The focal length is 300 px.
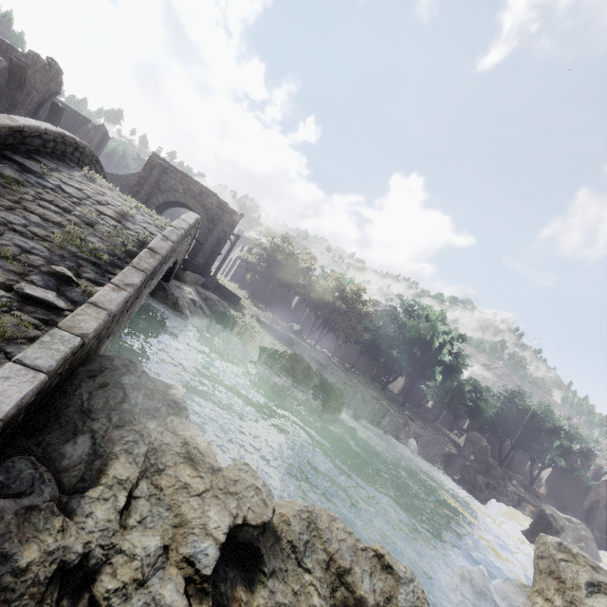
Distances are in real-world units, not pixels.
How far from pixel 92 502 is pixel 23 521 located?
1.87 ft

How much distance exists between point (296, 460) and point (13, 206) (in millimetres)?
9079

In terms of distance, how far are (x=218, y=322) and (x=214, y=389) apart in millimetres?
8066

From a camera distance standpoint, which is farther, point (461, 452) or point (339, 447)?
point (461, 452)

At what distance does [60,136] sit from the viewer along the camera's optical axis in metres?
7.71

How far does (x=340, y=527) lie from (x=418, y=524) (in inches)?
444

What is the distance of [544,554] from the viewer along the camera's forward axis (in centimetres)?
878

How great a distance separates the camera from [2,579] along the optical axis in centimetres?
216

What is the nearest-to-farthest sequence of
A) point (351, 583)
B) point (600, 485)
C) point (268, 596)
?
point (268, 596) < point (351, 583) < point (600, 485)

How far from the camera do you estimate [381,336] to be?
3741 cm

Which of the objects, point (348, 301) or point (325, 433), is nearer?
point (325, 433)

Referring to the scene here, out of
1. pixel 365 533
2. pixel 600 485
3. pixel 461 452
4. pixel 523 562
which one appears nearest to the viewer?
pixel 365 533

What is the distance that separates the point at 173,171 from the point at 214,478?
2374 cm

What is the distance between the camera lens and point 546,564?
28.2 ft

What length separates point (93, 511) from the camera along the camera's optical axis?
9.59ft

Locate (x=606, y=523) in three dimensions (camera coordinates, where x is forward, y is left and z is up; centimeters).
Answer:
(4525, -4518, -3274)

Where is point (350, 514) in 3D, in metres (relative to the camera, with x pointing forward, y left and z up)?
(9.38, -1.45, -6.52)

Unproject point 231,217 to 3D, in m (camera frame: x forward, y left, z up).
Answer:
(23.97, 5.66, 6.78)

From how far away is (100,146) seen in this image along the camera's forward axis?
37.2 metres

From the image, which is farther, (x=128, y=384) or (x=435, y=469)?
(x=435, y=469)

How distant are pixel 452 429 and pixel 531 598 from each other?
49681 mm

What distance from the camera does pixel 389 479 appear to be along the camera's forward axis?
51.4 ft

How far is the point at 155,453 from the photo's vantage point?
387 centimetres
